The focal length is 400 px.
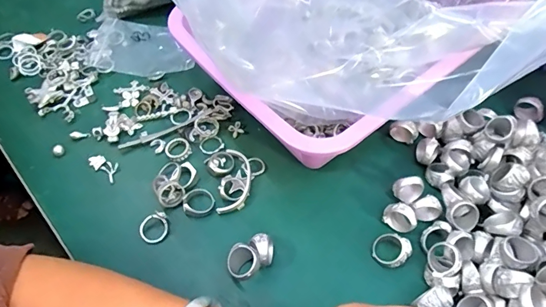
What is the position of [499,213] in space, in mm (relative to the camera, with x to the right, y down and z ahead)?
(182, 48, 324)

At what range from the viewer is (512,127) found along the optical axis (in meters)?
0.354

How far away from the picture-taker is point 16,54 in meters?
0.451

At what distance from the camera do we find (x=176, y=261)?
12.91 inches

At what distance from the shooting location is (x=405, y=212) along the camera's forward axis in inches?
12.89

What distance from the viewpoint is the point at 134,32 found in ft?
1.550

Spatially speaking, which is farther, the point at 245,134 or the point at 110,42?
the point at 110,42

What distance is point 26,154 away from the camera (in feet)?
1.257

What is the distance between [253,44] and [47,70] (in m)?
0.259

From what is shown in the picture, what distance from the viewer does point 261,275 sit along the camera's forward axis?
0.322 m

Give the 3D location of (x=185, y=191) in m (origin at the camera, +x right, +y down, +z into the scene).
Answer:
(-0.077, 0.033, 0.355)

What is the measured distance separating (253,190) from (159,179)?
0.272 feet

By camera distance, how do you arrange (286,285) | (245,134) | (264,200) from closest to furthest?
(286,285) → (264,200) → (245,134)

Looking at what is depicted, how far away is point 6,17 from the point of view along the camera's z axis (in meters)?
0.515

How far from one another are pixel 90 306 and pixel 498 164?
13.05 inches

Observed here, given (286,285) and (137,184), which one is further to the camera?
(137,184)

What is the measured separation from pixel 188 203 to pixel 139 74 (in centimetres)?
17.5

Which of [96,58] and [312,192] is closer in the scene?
[312,192]

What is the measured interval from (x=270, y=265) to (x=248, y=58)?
6.51 inches

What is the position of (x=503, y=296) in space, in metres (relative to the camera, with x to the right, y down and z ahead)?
(0.162, 0.100, 0.284)

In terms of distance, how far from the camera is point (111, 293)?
0.262 meters

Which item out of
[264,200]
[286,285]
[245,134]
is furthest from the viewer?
[245,134]

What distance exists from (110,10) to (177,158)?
0.759 ft
